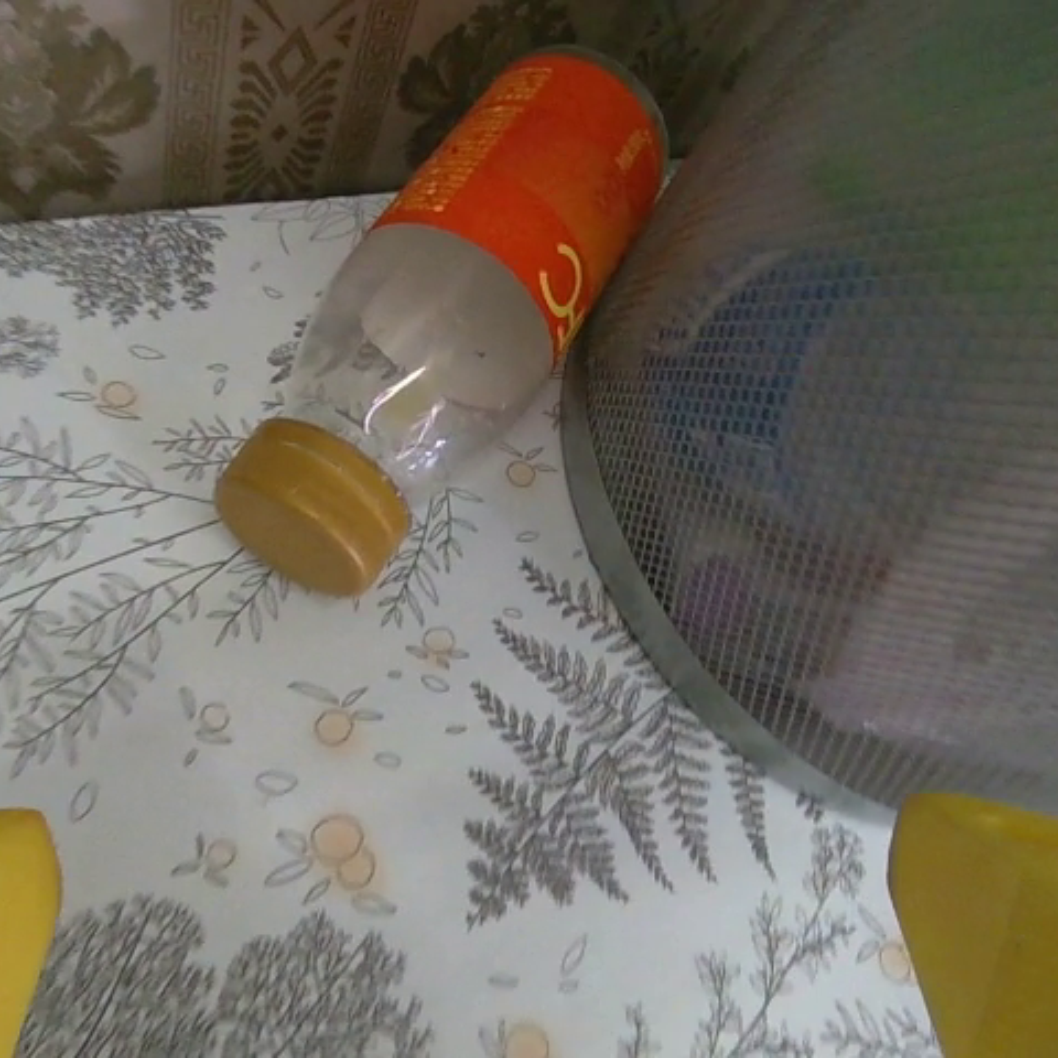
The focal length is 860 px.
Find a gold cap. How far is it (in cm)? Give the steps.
Location: (314, 503)
Endpoints: (236, 453), (389, 561)
Size in the image = sqrt((389 - 236)^2 + (561 - 453)^2) = 187 px
Physical size ≈ 3.8 cm
Depth = focal length * physical size / size in the image = 860 * 3.8 / 187 = 17.5 cm
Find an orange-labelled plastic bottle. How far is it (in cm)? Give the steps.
Location: (499, 221)
Endpoints: (356, 249), (539, 387)
Size in the image = sqrt((539 - 356)^2 + (387 - 249)^2) = 229 px
Physical size ≈ 5.3 cm
Depth = focal length * physical size / size in the image = 860 * 5.3 / 229 = 19.9 cm
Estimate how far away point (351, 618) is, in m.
0.207
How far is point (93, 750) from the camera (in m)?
0.177
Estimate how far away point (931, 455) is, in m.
0.142
